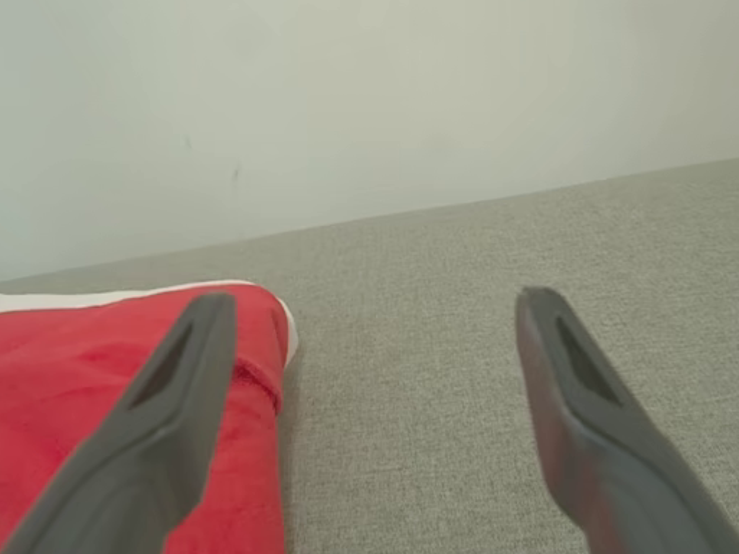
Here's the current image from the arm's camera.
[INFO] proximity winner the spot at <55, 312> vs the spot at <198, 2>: The spot at <55, 312>
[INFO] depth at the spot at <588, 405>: 3.4 in
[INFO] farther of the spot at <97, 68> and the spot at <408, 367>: The spot at <97, 68>
